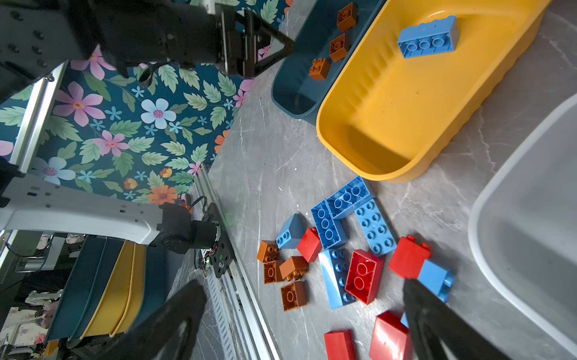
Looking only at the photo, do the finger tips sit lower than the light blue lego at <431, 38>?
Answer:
Yes.
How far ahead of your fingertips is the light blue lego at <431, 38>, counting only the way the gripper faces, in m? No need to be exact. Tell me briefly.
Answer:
0.24 m along the approach axis.
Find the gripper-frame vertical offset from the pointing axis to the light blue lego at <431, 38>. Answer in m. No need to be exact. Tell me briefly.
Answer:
Shift 0.12 m up to line up.
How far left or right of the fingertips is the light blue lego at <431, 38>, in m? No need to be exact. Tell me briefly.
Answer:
0.16 m right, approximately.
